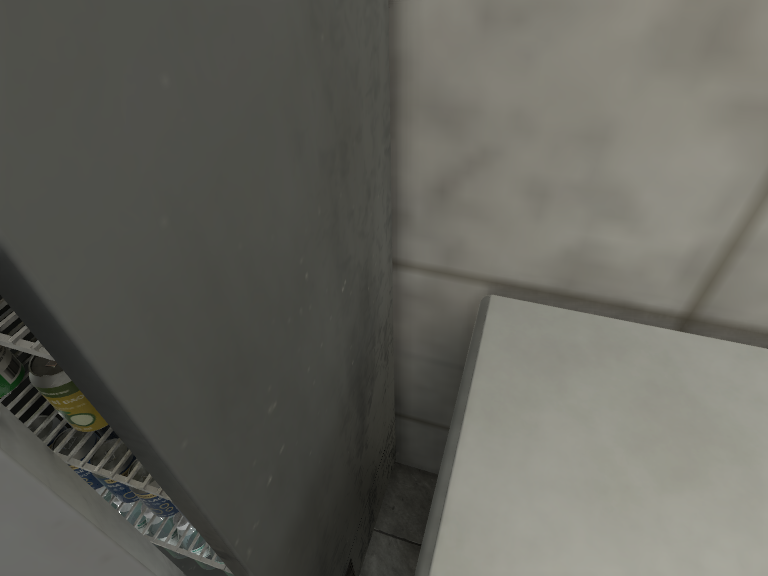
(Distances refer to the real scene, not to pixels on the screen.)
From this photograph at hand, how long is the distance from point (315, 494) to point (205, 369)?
42.4cm

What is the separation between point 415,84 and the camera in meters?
0.659

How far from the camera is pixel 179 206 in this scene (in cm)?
29.4

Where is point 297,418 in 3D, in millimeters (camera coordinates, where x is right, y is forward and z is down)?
(-105, 565, 159)

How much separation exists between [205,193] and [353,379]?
516 millimetres

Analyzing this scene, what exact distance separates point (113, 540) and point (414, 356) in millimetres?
821

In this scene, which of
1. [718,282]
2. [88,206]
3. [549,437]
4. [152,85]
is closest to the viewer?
[88,206]

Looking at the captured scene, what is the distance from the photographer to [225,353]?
0.380 metres

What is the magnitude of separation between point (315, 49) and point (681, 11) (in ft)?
1.351

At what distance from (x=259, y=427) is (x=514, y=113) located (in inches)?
20.50

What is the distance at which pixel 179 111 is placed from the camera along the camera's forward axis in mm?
278

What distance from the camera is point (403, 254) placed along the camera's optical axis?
34.70 inches

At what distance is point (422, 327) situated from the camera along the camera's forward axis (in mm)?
1005

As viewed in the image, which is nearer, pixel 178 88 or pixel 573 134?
pixel 178 88

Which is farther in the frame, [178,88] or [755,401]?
[755,401]

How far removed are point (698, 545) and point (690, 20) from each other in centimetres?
58.1

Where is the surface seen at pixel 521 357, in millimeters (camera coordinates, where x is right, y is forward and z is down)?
(208, 701, 105)

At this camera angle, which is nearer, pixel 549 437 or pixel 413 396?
pixel 549 437

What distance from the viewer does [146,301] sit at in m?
0.283

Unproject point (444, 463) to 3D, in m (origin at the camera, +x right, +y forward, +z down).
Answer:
(0.078, 0.599, 0.226)

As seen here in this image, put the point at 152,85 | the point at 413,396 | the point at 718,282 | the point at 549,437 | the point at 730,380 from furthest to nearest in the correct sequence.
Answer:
the point at 413,396
the point at 718,282
the point at 730,380
the point at 549,437
the point at 152,85

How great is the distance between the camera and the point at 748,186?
0.614m

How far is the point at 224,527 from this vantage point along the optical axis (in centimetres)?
43.9
